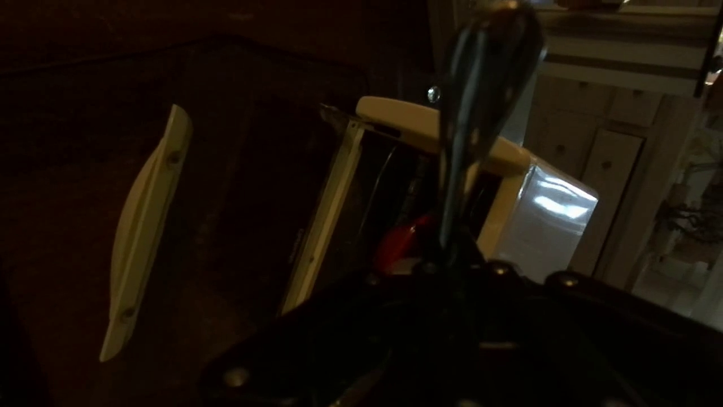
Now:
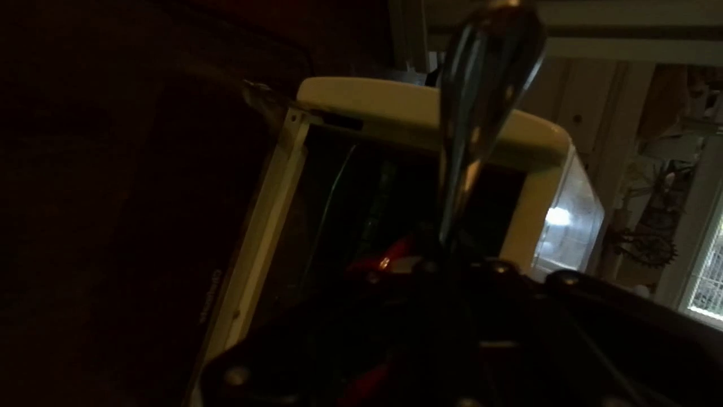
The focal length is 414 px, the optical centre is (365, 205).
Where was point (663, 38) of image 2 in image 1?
[632, 72]
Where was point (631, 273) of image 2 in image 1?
[687, 249]
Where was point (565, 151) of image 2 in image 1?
[527, 165]
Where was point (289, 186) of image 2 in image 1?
[349, 173]
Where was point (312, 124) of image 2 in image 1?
[366, 130]
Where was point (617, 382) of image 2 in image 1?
on the gripper
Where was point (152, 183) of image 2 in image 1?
[262, 172]
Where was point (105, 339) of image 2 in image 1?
[233, 268]
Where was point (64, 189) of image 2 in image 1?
[215, 176]
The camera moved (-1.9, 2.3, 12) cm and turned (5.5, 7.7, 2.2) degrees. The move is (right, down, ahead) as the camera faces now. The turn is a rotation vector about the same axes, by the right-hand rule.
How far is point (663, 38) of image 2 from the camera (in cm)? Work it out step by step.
In image 1: (632, 72)
Lens distortion: small
Corrected for the turn = (632, 72) rotated by (-5.5, -7.7, -2.2) degrees = (550, 114)
Parallax in x = 550 − 663 = -113 px
Pixels from centre = 550 − 365 = 185 px
Depth = (focal length × move right − pixels from centre × move ahead) ÷ parallax = (414 × (-1.9) − 185 × 12) ÷ (-113) = (-786.6 − 2220) ÷ (-113) = -3006.6 ÷ (-113) = 26.6 cm
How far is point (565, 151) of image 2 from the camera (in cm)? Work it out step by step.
In image 1: (527, 165)
Lens distortion: small
Corrected for the turn = (527, 165) rotated by (-5.5, -7.7, -2.2) degrees = (464, 201)
Parallax in x = 464 − 565 = -101 px
Pixels from centre = 464 − 365 = 99 px
Depth = (focal length × move right − pixels from centre × move ahead) ÷ parallax = (414 × (-1.9) − 99 × 12) ÷ (-101) = (-786.6 − 1188) ÷ (-101) = -1974.6 ÷ (-101) = 19.6 cm
